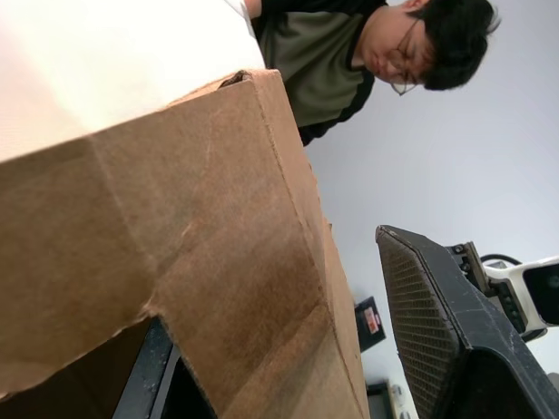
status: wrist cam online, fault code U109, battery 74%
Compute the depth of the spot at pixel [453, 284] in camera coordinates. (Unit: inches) Approximately 2.6 inches.
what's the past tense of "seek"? The past tense of "seek" is "sought".
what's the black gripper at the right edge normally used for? It's used for grasping and holding objects so they can be moved.
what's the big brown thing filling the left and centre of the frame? It's a worn cardboard box.
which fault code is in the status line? Fault code U109
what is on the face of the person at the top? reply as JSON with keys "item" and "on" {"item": "glasses", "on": "person's face"}
